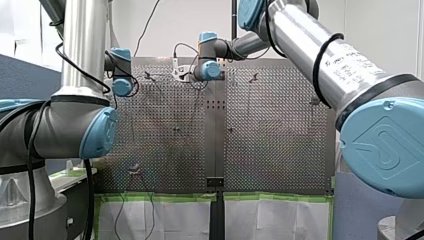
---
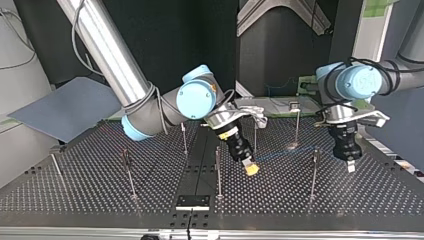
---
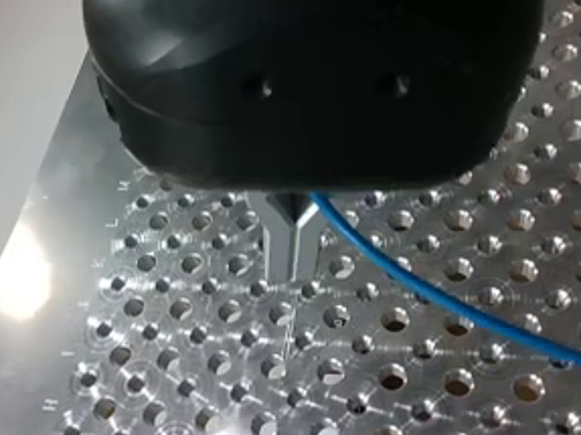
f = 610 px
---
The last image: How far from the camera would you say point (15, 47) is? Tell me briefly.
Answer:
159.6 cm.
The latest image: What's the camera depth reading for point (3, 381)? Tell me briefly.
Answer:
Depth: 23.2 cm.
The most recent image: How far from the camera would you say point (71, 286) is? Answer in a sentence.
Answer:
It's roughly 25.0 cm from the lens.
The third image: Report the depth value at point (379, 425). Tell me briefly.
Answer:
About 19.5 cm.
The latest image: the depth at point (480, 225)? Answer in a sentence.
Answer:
Point (480, 225) sits about 22.5 cm away.
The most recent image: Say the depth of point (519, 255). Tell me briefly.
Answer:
Roughly 21.6 cm.
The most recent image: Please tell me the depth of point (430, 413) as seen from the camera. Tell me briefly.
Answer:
Maybe 19.4 cm.
